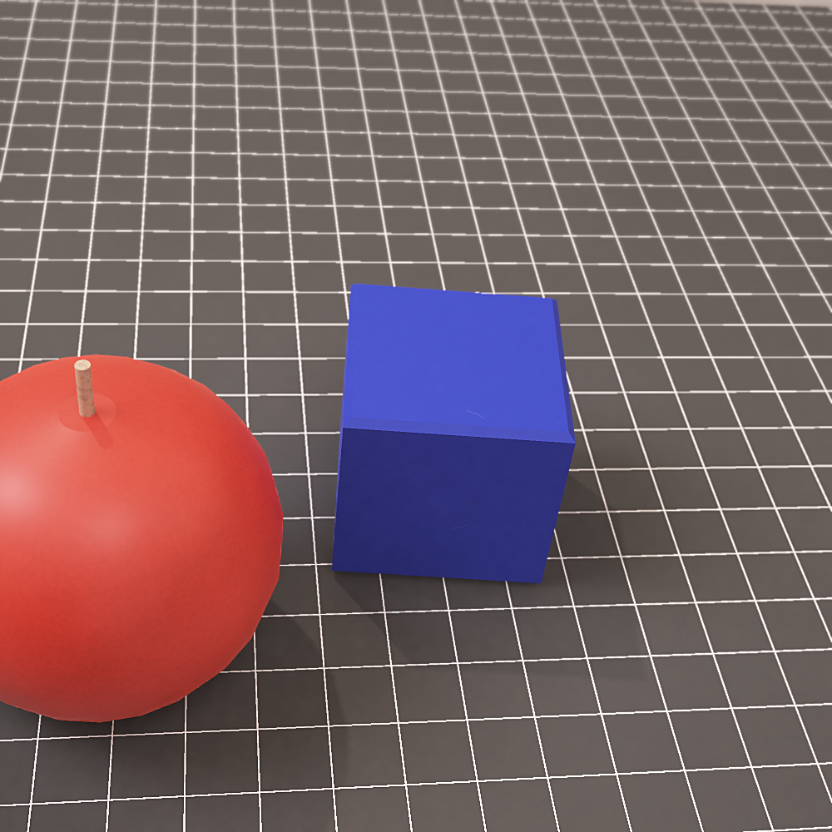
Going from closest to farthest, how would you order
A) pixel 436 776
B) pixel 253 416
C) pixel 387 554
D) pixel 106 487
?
pixel 106 487 < pixel 436 776 < pixel 387 554 < pixel 253 416

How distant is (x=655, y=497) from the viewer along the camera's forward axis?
29.9cm

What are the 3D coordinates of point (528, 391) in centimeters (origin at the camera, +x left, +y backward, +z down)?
(-2.2, -25.5, -0.5)

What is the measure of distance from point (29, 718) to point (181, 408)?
6.7 centimetres

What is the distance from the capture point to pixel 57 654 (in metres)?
0.208

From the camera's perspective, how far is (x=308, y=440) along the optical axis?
30.2cm

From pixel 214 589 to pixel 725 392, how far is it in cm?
16.2

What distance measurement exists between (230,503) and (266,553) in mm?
14

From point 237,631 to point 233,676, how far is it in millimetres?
32

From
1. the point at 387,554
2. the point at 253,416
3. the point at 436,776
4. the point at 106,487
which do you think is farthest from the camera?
the point at 253,416

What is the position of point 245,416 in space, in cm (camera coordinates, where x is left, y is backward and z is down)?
(4.0, -30.5, 0.0)

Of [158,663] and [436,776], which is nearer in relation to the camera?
[158,663]

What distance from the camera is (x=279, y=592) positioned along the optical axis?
0.881 feet

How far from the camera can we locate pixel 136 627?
0.683 feet

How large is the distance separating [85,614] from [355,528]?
0.232 feet

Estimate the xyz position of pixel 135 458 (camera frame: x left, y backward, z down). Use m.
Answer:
(0.045, -0.211, 0.007)

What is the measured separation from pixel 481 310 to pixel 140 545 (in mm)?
96

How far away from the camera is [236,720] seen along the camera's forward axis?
24.5 centimetres

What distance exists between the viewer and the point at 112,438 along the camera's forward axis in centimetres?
21.2

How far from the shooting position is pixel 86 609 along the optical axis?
0.673 feet

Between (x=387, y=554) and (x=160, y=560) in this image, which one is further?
(x=387, y=554)

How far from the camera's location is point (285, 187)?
0.376 m

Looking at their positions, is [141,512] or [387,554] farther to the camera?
[387,554]
